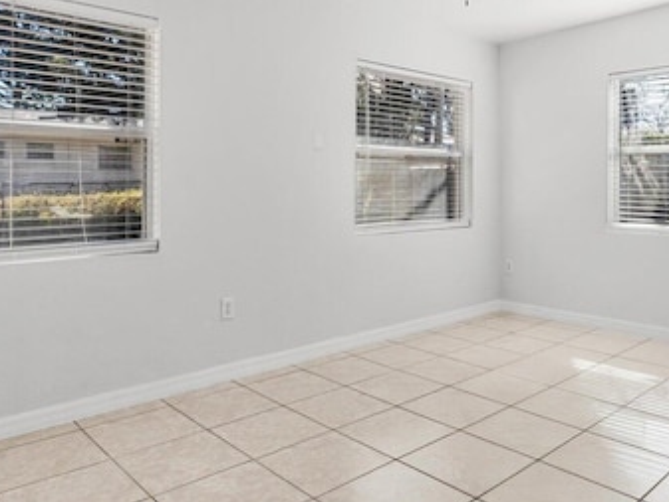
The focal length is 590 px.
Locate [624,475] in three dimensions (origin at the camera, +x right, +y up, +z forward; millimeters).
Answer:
(1127, -859, 2283)

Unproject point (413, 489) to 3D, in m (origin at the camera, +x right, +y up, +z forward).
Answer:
(0.31, -0.87, 2.27)

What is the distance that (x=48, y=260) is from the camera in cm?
293

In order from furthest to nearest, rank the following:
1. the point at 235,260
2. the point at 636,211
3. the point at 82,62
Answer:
the point at 636,211 > the point at 235,260 > the point at 82,62

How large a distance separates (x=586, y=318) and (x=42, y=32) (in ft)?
13.4

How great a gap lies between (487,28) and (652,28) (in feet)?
3.98

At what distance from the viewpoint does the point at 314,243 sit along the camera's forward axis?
3.88 meters

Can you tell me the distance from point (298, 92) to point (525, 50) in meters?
2.23

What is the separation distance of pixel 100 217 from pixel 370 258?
1812 millimetres

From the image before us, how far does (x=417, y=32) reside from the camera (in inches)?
170

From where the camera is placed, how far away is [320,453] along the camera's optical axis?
259 cm

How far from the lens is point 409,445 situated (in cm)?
262

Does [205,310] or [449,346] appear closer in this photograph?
[205,310]

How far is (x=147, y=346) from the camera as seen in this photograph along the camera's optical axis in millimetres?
3261

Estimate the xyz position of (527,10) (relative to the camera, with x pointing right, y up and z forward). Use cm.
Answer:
(139, 173, 395)

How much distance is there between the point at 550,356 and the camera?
382 centimetres

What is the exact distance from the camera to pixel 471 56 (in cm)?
473

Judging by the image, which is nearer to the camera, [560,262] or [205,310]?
[205,310]

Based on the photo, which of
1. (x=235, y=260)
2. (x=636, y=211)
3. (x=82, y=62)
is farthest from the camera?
(x=636, y=211)

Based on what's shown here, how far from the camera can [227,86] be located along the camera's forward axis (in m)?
3.39

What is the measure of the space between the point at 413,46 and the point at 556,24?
3.78 feet

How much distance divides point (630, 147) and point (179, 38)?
10.8ft
